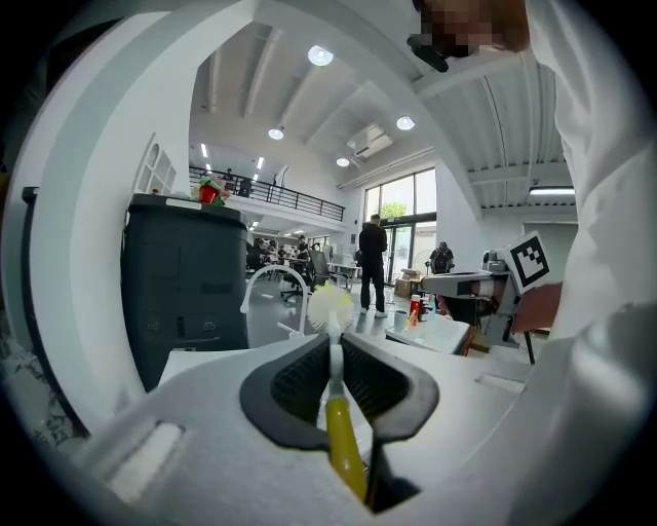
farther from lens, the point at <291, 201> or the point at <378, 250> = point at <291, 201>
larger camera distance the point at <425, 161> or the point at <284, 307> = point at <425, 161>
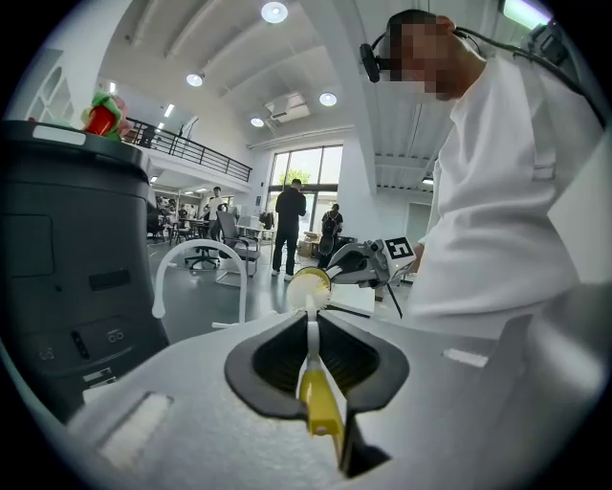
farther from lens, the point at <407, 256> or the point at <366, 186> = point at <366, 186>
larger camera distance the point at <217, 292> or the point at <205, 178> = point at <205, 178>
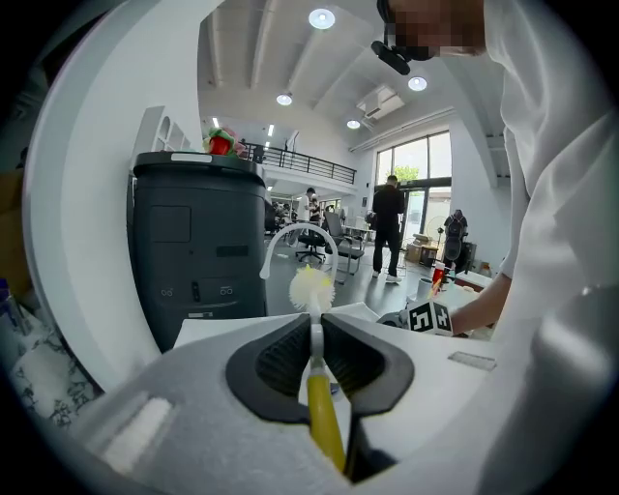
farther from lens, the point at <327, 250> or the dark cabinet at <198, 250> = point at <327, 250>
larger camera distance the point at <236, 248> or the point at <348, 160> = point at <348, 160>
